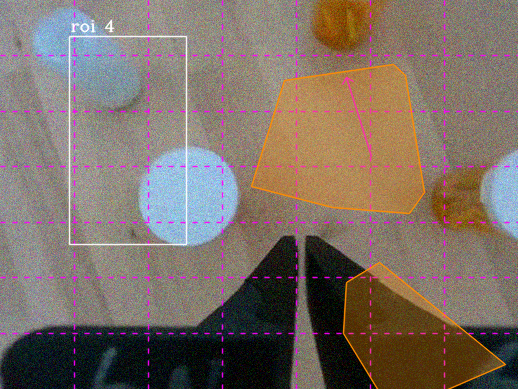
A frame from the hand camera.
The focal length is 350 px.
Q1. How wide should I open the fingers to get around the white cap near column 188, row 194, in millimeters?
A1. About 43 millimeters, judging by the image.

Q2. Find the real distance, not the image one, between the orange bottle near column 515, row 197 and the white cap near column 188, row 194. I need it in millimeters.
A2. About 146 millimeters apart.

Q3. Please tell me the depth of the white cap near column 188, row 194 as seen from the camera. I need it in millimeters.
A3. Close to 154 millimeters.

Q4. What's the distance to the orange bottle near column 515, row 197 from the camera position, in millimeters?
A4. Around 157 millimeters.

